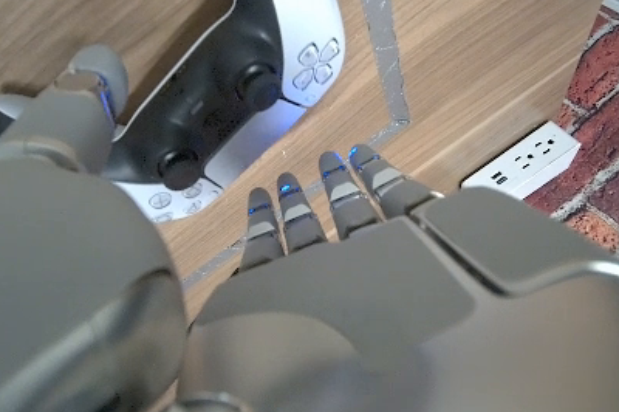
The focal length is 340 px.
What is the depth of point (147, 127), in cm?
15.8
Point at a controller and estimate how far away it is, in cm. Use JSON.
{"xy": [256, 70], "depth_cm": 14.9}
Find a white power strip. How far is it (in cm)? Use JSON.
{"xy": [539, 158], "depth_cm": 43.5}
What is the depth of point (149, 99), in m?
0.155
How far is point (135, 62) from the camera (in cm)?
17.4
